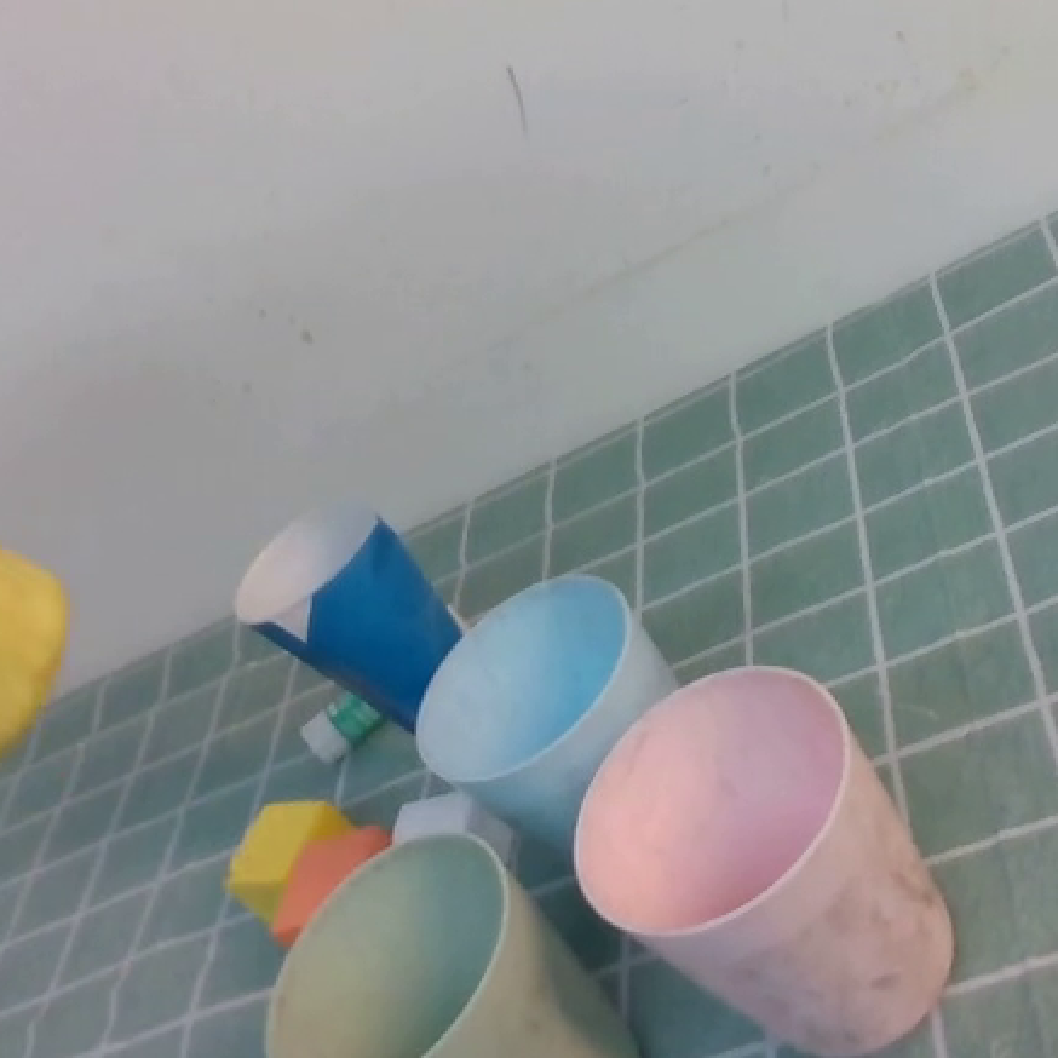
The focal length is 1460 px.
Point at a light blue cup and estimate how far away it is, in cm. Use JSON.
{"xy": [553, 676], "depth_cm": 43.8}
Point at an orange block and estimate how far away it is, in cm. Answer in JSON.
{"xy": [328, 860], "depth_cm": 47.5}
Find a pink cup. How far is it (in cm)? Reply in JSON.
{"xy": [746, 846], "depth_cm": 37.6}
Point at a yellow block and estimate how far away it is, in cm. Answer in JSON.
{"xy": [284, 829], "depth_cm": 49.2}
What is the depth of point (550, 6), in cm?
50.6
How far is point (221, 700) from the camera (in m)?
0.638
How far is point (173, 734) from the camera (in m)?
0.641
